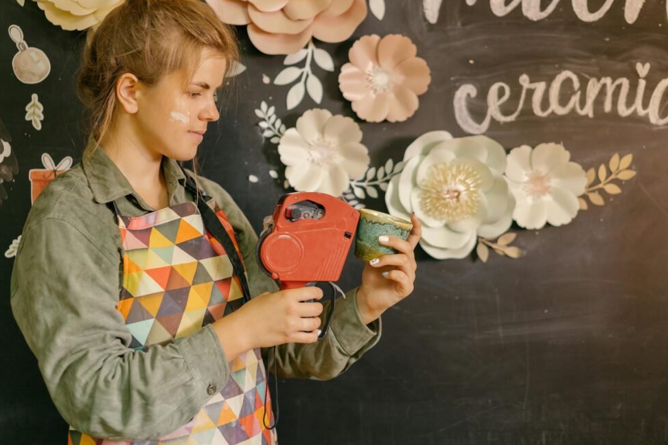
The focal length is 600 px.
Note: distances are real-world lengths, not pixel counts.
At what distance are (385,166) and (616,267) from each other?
640 millimetres

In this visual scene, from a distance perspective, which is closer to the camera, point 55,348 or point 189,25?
point 55,348

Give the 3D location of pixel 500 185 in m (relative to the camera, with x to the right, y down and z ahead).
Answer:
(0.40, -0.09, 1.42)

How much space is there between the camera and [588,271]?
4.93 ft

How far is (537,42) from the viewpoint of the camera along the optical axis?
1.44 metres

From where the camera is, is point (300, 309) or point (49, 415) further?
point (49, 415)

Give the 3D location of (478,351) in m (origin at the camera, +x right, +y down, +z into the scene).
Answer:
(0.36, 0.32, 1.50)

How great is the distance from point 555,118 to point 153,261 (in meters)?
1.04

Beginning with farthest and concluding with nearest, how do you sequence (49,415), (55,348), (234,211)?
(49,415) → (234,211) → (55,348)

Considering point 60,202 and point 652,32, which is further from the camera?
point 652,32

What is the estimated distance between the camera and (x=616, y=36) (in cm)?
144

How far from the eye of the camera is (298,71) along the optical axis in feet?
4.61

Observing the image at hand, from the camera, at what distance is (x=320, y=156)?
1.42 m

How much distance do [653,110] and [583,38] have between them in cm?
25

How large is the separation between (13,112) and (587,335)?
1492 mm

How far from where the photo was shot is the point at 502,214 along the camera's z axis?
4.67 ft

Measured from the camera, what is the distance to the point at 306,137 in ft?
4.61

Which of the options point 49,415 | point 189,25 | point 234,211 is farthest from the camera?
point 49,415

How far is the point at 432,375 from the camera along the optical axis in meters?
1.49

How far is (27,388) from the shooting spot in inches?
55.6

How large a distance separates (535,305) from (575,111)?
487 millimetres

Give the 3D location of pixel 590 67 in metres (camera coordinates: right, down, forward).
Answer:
(0.62, -0.37, 1.45)

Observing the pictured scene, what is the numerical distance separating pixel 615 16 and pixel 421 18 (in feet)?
1.54
